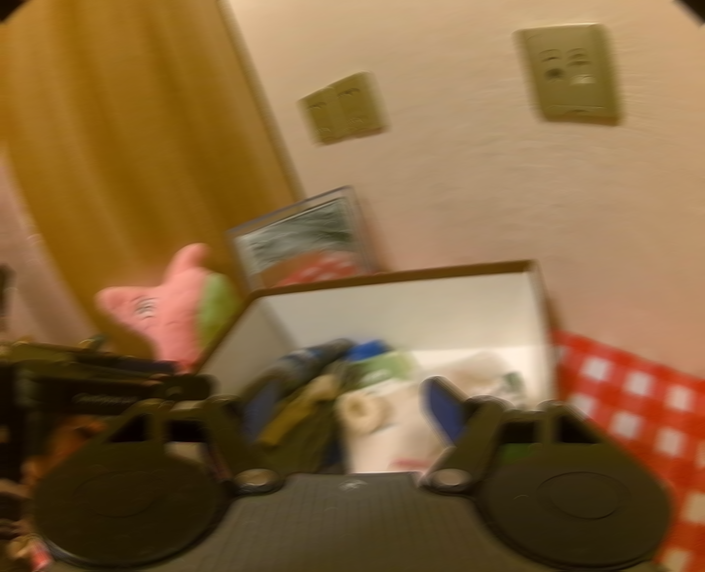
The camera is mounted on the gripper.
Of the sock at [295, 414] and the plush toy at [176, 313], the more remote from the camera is the plush toy.
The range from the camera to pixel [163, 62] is 40.7 centimeters.
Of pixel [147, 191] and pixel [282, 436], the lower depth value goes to pixel [282, 436].
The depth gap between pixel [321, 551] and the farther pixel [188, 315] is 42.6 centimeters.
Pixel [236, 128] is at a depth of 54.5 centimeters.
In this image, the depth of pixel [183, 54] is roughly 42.4 centimeters.
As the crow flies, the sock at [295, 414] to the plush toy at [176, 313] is 27.5 centimeters.
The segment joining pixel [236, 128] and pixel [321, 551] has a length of 66.9 centimeters.
